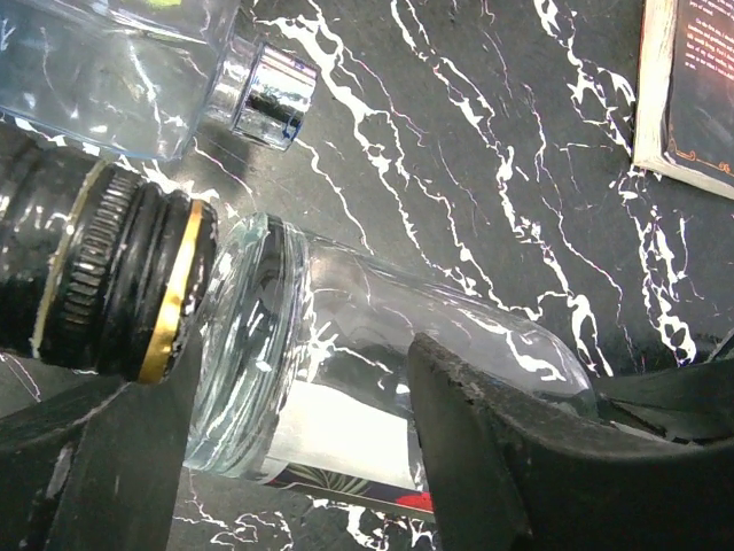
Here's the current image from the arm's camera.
lateral correction for the dark bottle at column 13, row 243	Left
